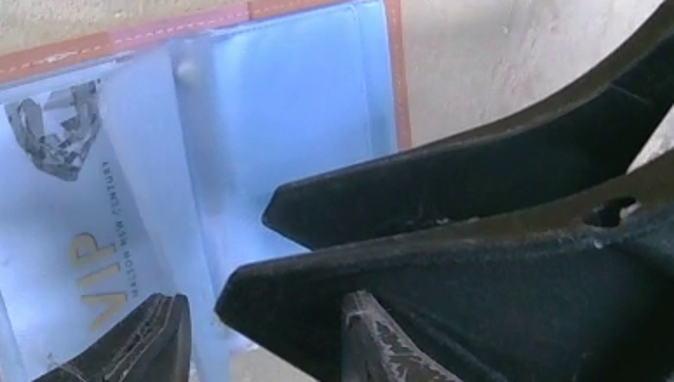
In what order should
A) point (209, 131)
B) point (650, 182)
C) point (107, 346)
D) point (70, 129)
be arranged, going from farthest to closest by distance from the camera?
point (209, 131), point (70, 129), point (650, 182), point (107, 346)

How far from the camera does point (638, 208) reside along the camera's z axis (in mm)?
131

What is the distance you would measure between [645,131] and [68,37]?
0.464 ft

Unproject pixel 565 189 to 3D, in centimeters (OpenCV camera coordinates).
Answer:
(5.6, 0.0, 18.9)

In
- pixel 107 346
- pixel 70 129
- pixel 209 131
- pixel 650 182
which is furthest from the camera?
pixel 209 131

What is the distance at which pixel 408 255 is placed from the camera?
5.77 inches

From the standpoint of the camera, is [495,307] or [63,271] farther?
[63,271]

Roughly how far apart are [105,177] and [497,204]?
100 millimetres

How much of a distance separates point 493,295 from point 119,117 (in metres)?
0.102

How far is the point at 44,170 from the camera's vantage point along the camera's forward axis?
0.179 m

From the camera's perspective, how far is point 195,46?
0.197 meters

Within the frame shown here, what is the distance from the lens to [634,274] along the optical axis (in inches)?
5.52

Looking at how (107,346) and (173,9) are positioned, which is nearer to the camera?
(107,346)

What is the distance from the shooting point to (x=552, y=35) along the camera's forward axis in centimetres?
31.5

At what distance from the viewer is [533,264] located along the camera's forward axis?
0.143 metres

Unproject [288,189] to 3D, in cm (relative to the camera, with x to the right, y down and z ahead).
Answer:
(-1.3, 0.0, 19.8)

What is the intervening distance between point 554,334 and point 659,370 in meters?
0.019

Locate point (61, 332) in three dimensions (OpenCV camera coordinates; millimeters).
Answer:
(-72, 37, 192)

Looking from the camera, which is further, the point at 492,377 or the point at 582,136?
the point at 582,136

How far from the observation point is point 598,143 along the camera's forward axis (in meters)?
0.185

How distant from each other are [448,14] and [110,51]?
0.131 m

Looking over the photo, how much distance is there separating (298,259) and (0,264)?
0.077 m

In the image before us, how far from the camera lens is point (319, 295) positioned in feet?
0.499
